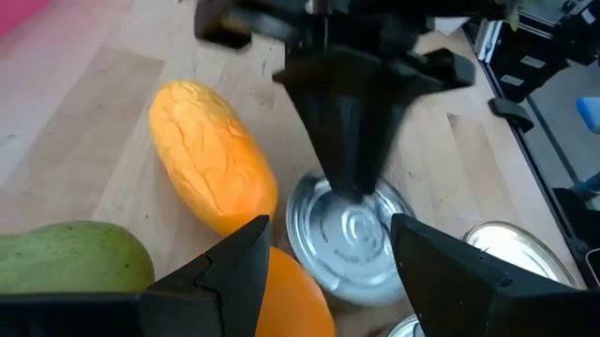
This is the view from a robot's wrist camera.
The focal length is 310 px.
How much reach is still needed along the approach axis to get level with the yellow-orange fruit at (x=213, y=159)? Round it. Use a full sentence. Moving straight along its axis, the tool tip reaches the level of the yellow-orange fruit at (x=213, y=159) after 4 centimetres.
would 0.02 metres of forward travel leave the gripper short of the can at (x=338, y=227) Yes.
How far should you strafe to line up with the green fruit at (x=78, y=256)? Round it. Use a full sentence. Compared with the fingertips, the green fruit at (x=78, y=256) sits off to the side by 8 centimetres to the left.
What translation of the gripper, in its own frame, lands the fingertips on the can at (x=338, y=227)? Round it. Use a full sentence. The hand-frame displacement from the fingertips to the can at (x=338, y=227) is 1 centimetre to the right, 3 centimetres down and 5 centimetres forward.
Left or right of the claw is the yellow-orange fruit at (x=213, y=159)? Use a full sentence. The yellow-orange fruit at (x=213, y=159) is positioned to the gripper's left.
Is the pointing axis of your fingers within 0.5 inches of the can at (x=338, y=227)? No.
